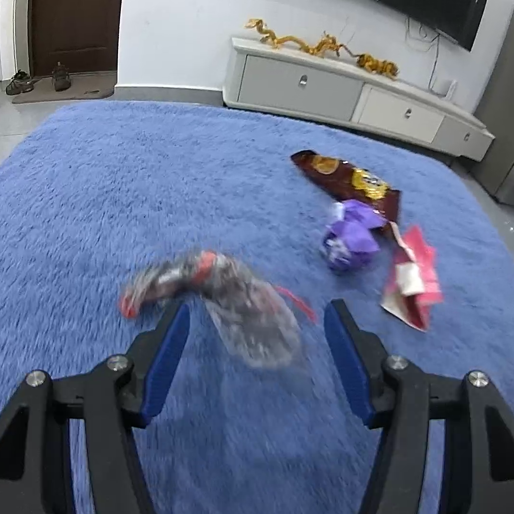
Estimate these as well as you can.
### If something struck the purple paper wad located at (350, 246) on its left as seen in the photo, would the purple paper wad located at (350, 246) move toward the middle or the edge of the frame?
the edge

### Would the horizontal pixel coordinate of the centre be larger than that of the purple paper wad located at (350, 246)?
no

